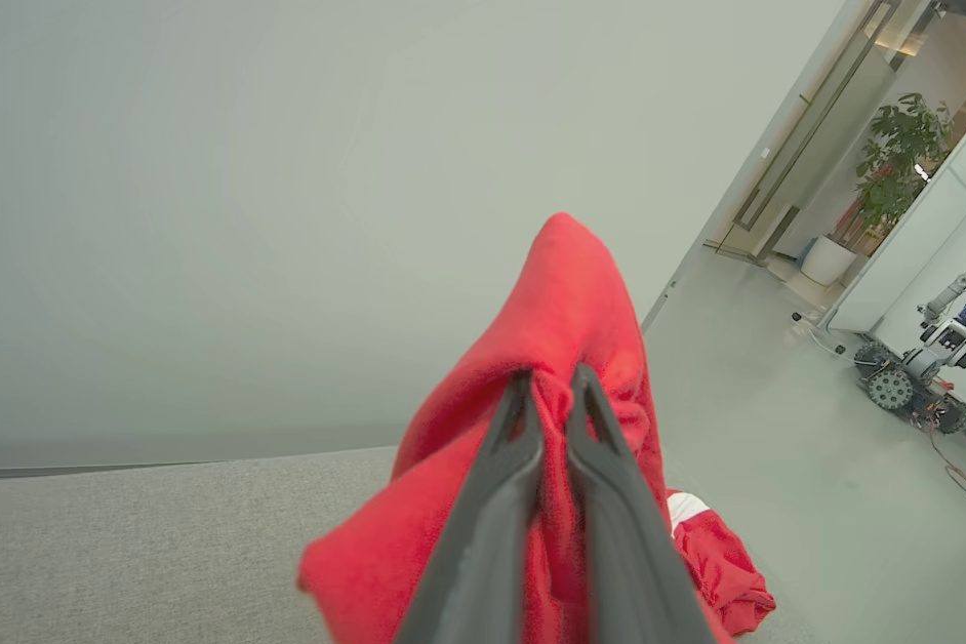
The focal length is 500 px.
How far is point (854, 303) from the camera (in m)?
3.083
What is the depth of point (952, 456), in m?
2.478
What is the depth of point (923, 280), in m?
3.033
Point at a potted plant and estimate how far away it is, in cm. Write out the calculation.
Position in the image: (895, 143)
Opposite edges: (847, 268), (926, 103)
Span in the image = sqrt((926 - 847)^2 + (268 - 103)^2) = 183 px
Real span: about 122.1 cm
Distance = focal length * real span / span in the image = 500 * 122.1 / 183 = 333.6 cm
